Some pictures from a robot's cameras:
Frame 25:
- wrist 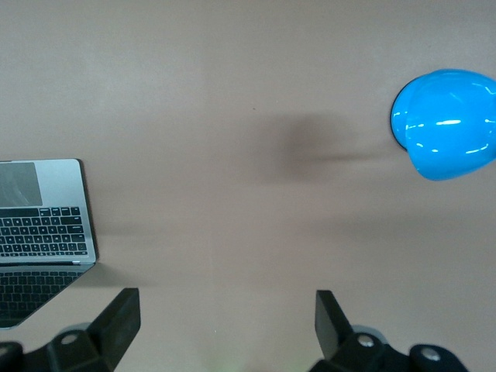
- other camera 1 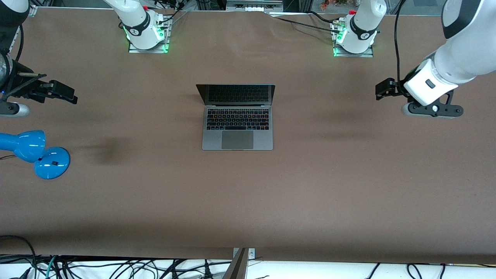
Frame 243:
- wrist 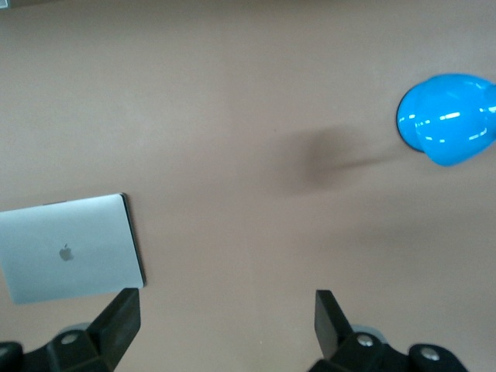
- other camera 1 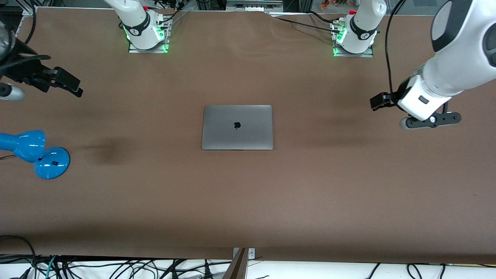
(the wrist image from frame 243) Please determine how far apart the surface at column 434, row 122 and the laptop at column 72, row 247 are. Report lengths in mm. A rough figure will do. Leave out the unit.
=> 698
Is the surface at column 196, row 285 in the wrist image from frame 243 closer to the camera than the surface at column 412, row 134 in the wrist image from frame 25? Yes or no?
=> No.
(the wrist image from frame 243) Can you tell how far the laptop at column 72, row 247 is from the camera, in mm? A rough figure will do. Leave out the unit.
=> 638
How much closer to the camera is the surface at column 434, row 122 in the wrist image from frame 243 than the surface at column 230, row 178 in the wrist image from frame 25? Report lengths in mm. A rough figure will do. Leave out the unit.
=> 191
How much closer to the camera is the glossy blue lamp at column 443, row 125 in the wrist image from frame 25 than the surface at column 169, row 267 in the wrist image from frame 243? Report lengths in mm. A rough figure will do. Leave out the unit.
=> 347
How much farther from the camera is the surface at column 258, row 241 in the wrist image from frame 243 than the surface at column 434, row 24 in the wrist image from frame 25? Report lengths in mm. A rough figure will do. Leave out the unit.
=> 142
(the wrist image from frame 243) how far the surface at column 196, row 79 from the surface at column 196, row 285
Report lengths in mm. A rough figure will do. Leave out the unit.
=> 429
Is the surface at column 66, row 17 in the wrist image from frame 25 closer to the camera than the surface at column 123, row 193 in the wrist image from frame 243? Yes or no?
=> Yes.
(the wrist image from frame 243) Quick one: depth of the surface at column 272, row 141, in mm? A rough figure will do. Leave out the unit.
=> 603
